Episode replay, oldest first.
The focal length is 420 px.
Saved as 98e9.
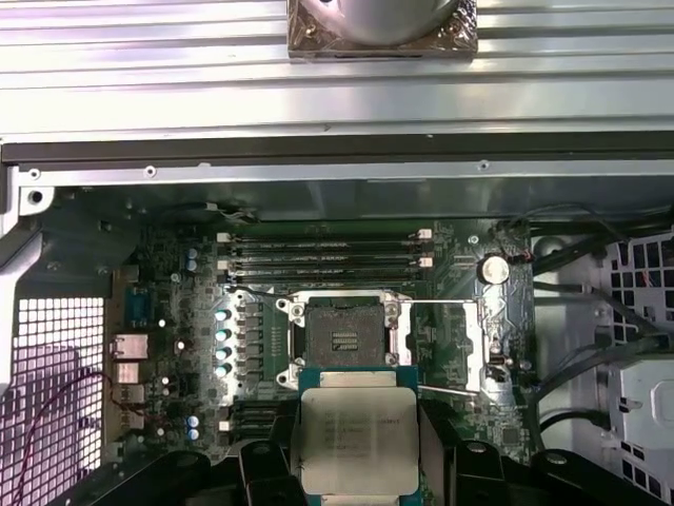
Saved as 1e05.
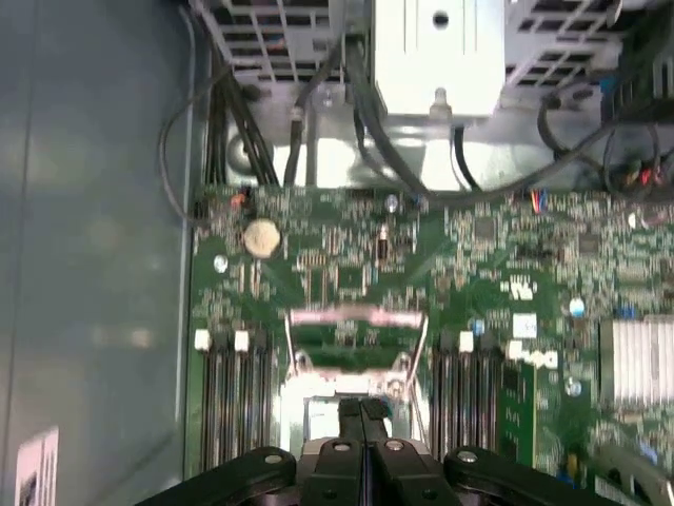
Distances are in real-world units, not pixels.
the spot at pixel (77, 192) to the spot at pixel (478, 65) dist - 15 cm
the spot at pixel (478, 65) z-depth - 15 cm
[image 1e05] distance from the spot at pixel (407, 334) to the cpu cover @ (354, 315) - 3 cm
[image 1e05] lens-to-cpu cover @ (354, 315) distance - 23 cm
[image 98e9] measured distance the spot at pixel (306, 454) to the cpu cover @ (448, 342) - 19 cm
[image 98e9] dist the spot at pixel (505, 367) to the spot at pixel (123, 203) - 29 cm
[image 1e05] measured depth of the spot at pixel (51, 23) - 12 cm
